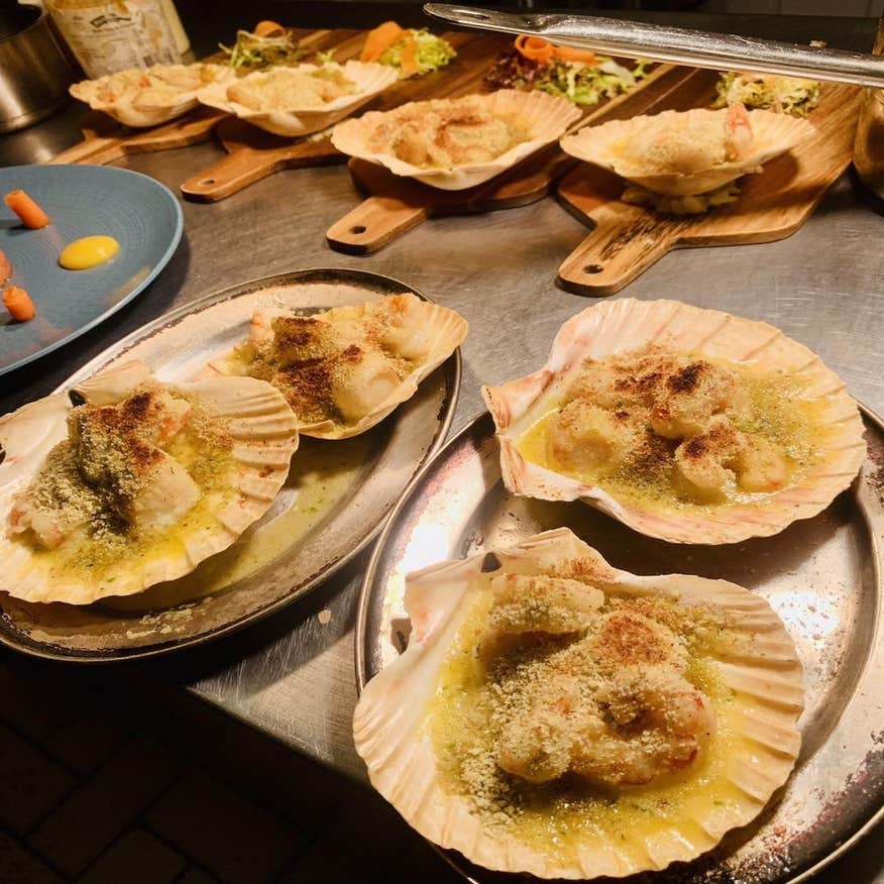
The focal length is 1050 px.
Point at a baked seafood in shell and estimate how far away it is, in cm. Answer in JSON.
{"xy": [679, 423], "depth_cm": 35.2}
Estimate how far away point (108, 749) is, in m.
0.595
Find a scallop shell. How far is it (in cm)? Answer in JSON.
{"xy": [632, 852], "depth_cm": 26.9}
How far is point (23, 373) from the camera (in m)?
0.500
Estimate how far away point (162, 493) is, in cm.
36.6
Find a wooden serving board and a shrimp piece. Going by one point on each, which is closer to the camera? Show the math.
Wooden serving board: at (492, 195), depth ~ 55.0 cm
Shrimp piece: at (644, 730), depth ~ 28.3 cm
Depths: 28.3 < 55.0
Closer: shrimp piece
